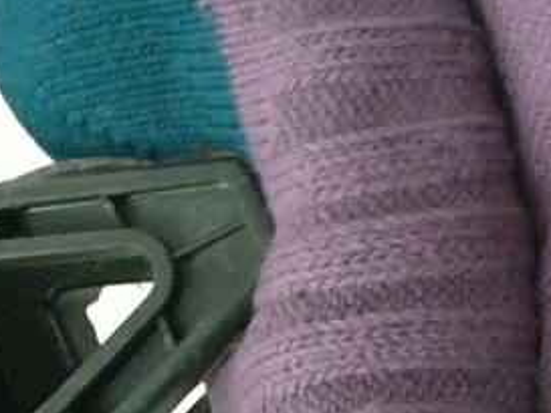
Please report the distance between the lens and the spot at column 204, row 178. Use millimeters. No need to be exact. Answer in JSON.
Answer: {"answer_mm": 96}
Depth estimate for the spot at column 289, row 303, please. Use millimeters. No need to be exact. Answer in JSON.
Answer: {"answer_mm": 83}
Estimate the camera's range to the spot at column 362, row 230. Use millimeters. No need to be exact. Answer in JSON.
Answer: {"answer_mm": 83}
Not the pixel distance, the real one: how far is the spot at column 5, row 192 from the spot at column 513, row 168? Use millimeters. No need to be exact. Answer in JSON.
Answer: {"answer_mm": 61}
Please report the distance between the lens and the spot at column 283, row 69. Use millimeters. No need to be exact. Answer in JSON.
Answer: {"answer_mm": 89}
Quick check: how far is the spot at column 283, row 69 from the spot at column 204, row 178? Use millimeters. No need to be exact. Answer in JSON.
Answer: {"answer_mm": 17}
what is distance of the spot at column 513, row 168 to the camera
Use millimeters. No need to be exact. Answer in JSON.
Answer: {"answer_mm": 90}
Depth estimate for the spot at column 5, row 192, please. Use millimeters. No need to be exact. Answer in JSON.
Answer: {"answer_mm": 101}
